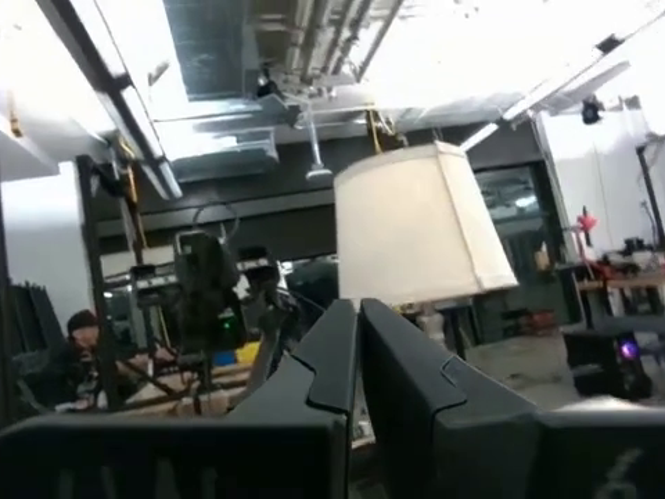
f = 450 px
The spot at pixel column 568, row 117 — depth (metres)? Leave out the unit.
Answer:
4.721
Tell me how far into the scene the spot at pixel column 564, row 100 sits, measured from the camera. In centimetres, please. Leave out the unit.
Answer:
472.3
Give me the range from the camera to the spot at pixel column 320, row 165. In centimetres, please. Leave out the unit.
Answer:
502.6
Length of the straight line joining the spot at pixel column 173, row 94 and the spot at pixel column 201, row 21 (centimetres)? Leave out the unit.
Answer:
93.9
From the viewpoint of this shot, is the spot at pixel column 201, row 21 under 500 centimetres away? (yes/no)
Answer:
Yes
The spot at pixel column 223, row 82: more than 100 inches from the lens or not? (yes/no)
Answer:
Yes
